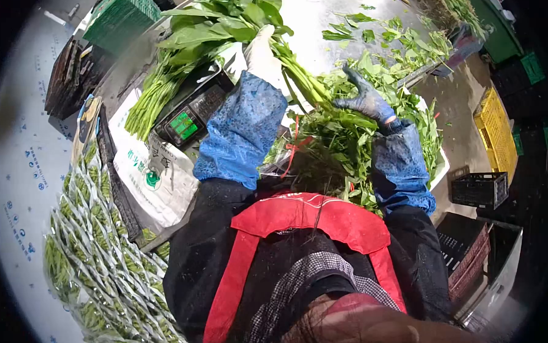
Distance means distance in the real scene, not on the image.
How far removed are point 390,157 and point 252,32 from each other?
34.6 centimetres

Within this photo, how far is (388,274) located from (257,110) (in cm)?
30.5

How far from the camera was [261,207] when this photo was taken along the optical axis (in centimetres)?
28.6

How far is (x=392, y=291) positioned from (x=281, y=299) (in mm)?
134

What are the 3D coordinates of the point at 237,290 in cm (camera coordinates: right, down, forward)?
(-3.9, 12.5, 16.8)

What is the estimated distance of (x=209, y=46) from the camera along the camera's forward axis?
262mm

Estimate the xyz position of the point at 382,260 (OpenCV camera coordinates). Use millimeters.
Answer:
(136, 112, 190)

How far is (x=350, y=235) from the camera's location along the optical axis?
23.3 centimetres

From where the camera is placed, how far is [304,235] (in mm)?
252

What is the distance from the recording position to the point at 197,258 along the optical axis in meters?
0.172

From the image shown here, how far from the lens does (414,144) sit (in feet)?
0.925

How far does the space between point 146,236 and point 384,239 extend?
0.900 meters

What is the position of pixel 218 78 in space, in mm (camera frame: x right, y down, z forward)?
(-185, -311, 554)

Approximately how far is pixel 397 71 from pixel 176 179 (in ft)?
3.264

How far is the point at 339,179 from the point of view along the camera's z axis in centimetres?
61.3

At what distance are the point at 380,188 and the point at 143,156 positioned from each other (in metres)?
0.889

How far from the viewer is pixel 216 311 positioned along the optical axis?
0.143 metres

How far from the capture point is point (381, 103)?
0.303 metres
